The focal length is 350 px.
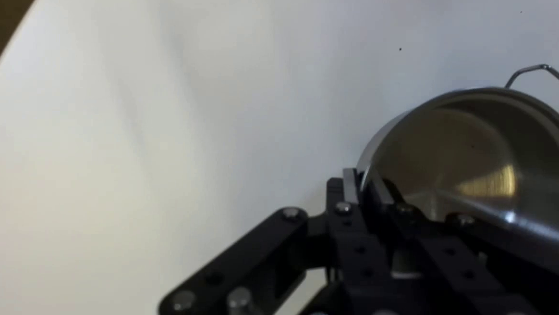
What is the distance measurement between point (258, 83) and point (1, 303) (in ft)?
0.683

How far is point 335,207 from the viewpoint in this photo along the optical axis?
0.130 meters

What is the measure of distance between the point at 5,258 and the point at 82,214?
55 mm

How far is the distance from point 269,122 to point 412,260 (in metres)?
0.122

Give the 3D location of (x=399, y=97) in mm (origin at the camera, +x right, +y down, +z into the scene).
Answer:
(71, -35, 207)

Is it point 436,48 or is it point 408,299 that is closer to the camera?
point 408,299

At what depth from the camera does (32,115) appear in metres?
0.207

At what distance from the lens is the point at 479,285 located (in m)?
0.083

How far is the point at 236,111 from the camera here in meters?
0.208

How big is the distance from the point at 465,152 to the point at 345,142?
0.214 ft

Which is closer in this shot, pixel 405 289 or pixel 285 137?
pixel 405 289

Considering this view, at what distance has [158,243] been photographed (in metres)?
0.220

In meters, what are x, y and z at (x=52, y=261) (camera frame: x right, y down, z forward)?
(-0.138, 0.063, 0.221)

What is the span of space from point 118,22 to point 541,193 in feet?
0.797

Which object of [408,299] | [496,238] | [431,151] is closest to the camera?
[408,299]

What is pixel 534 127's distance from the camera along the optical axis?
0.166 m

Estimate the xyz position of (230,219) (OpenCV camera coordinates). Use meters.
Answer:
(-0.030, 0.038, 0.219)

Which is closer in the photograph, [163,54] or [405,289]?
[405,289]

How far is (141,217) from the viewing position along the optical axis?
21.8cm

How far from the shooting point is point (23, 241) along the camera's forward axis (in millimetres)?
219

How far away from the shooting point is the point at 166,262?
22.2cm

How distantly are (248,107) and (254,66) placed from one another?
0.024 m

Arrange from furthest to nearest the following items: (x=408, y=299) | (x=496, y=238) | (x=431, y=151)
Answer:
(x=431, y=151), (x=496, y=238), (x=408, y=299)
